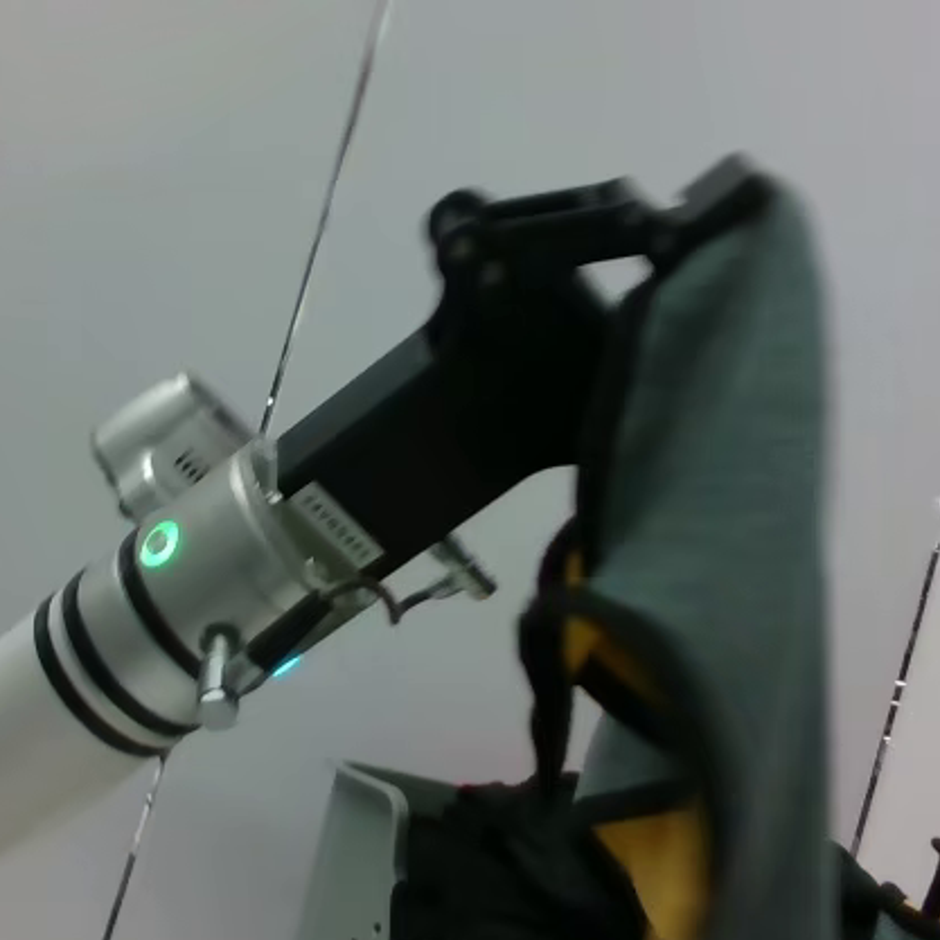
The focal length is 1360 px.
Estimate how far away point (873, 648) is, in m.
0.83
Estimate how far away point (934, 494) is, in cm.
83.2
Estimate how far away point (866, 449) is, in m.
0.83
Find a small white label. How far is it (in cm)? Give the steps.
Pixel: (314, 501)
Edge pixels: (299, 491), (375, 559)
Size in the image = sqrt((375 - 299)^2 + (559 - 491)^2) = 102 px
Actual size ≈ 2.7 cm
Distance = focal length * actual size / size in the image = 1360 * 2.7 / 102 = 36.0 cm
